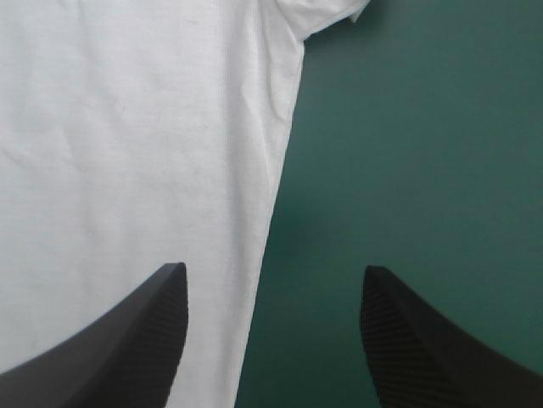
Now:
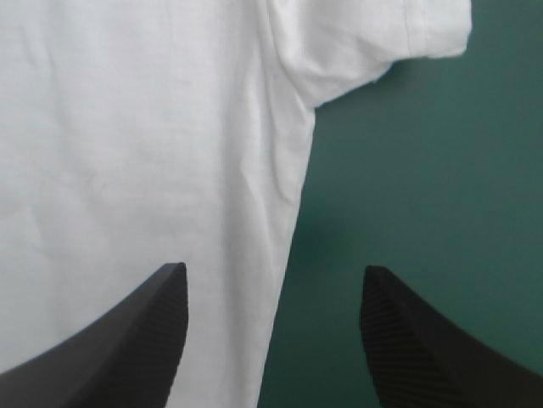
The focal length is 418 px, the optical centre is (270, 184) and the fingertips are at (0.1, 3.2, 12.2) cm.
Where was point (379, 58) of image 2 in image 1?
out of view
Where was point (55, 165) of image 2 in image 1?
[82, 90]
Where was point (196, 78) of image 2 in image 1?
[202, 18]
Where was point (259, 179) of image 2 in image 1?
[257, 102]
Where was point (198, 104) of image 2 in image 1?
[204, 41]
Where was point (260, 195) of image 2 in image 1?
[258, 113]
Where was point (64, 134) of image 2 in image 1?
[90, 64]
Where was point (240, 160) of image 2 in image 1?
[241, 84]
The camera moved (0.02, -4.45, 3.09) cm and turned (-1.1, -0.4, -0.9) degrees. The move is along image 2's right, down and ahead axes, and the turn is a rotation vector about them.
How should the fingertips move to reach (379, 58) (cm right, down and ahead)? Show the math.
Match in image 1: out of view, so can't triangulate
Depth ~ 17.9 cm
Right of the camera = (x - centre x) * depth / focal length = (379 - 270) * 17.9 / 418 = 4.7 cm
Down from the camera = (y - centre y) * depth / focal length = (58 - 184) * 17.9 / 418 = -5.4 cm
Offset = (right, down, depth) - fingertips = (4.7, -5.4, 17.9) - (0.1, 3.2, 12.2) = (4.6, -8.6, 5.7) cm
Would closing now pinch that exact spot? no
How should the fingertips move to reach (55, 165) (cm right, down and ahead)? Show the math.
Match in image 1: (82, 90)
Lens distortion: small
Without the rotation = (82, 90) rotated by (1.1, 0.4, 0.9) degrees = (86, 79)
Disparity in y = 79 - 165 = -86 px
Pixels from centre = 79 - 184 = -105 px
Depth = (focal length * move down - pixels from centre * move ahead) / disparity = (418 * (-4.45) - (-105) * 3.09) / (-86) = (-1860.1 - (-324.45)) / (-86) = -1535.65 / (-86) = 17.9 cm
Right of the camera = (x - centre x) * depth / focal length = (55 - 270) * 17.9 / 418 = -9.2 cm
Down from the camera = (y - centre y) * depth / focal length = (165 - 184) * 17.9 / 418 = -0.8 cm
Offset = (right, down, depth) - fingertips = (-9.2, -0.8, 17.9) - (0.1, 3.2, 12.2) = (-9.3, -4.0, 5.7) cm
Would closing now pinch that exact spot? no
